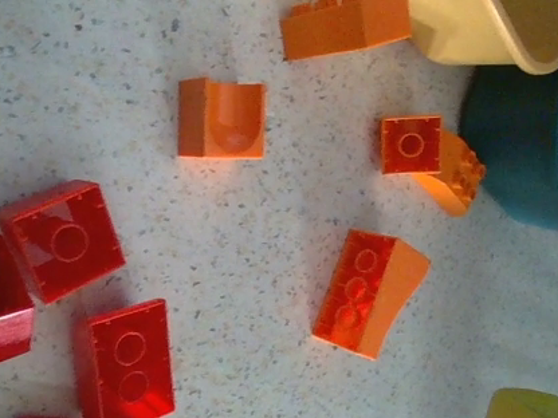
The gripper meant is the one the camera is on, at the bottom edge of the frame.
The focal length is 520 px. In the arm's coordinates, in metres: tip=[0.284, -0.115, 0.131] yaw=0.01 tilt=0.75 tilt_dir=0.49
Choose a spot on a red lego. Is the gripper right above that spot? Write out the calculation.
Red lego: at (59, 229)
Spot straight below the gripper: (38, 294)
Offset right in the picture ~ 0.008 m
Offset up in the picture ~ 0.020 m
Picture right, in the arm's axes = (cos(yaw), sin(yaw)) = (cos(0.01), sin(0.01)) = (1.000, 0.010)
Picture up, in the arm's axes = (-sin(yaw), cos(yaw)) = (-0.010, 1.000)
Move = offset right * picture right + offset up * picture up = 0.008 * (1.000, 0.010) + 0.020 * (-0.010, 1.000) = (0.008, 0.020) m
Goal = tip + move = (0.284, -0.115) + (0.008, 0.020) = (0.292, -0.095) m
Length of the move = sqrt(0.008**2 + 0.020**2) = 0.022 m
Lined up (within 0.02 m)? 0.022 >= 0.02, so no
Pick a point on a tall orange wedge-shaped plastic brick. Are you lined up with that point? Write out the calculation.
Tall orange wedge-shaped plastic brick: at (381, 269)
Spot straight below the gripper: (38, 294)
Offset right in the picture ~ 0.175 m
Offset up in the picture ~ -0.018 m, ignoring height (the point only appears above the landing spot because of the viewpoint)
Picture right, in the arm's axes = (cos(yaw), sin(yaw)) = (cos(0.01), sin(0.01)) = (1.000, 0.010)
Picture up, in the arm's axes = (-sin(yaw), cos(yaw)) = (-0.010, 1.000)
Move = offset right * picture right + offset up * picture up = 0.175 * (1.000, 0.010) + (-0.018) * (-0.010, 1.000) = (0.175, -0.016) m
Goal = tip + move = (0.284, -0.115) + (0.175, -0.016) = (0.459, -0.131) m
Length of the move = sqrt(0.175**2 + (-0.016)**2) = 0.176 m
Lined up (within 0.02 m)? 0.176 >= 0.02, so no
